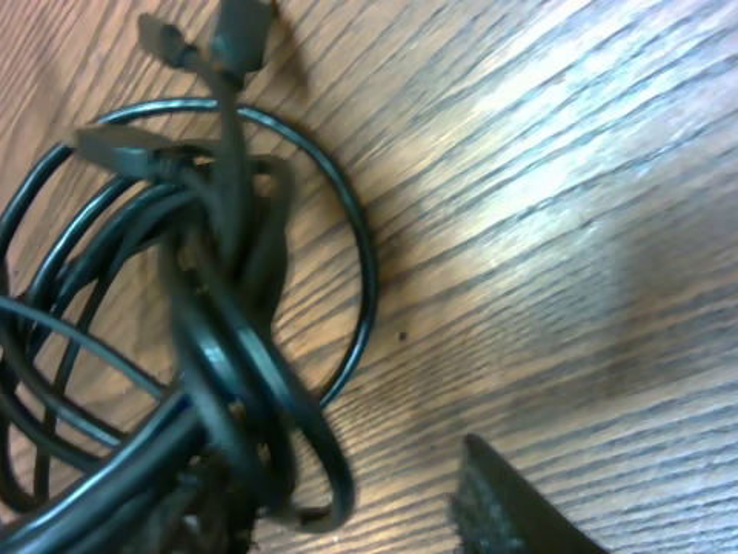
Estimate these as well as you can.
[INFO] pixel (113, 300) distance to camera: 0.20 metres
[INFO] pixel (389, 405) z distance from camera: 0.15 metres
[INFO] farther one between pixel (62, 54) and pixel (483, 210): pixel (62, 54)
